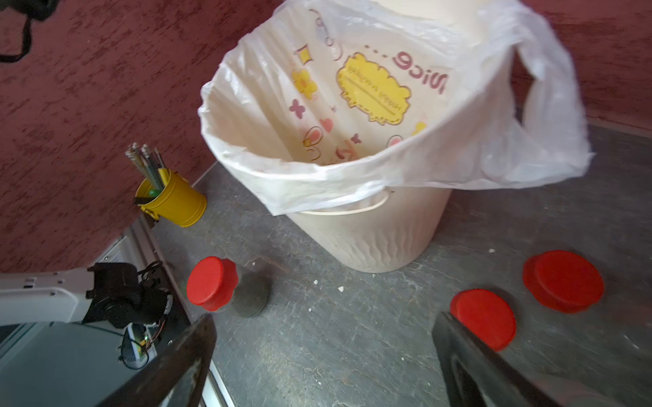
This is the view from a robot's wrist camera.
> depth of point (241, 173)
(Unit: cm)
16.4 centimetres.
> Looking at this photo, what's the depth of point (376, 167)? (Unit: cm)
13.2 centimetres.
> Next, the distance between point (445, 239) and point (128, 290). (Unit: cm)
54.8 centimetres.
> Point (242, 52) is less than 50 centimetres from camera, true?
Yes.
